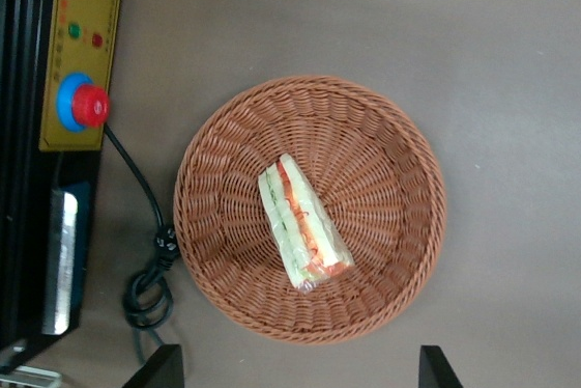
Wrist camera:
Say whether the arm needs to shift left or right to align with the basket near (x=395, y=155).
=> right
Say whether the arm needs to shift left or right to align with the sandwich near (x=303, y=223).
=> left
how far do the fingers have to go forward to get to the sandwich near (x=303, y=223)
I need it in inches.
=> about 9.1 inches
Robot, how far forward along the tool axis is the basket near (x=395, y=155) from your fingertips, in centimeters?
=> about 30.3 centimeters
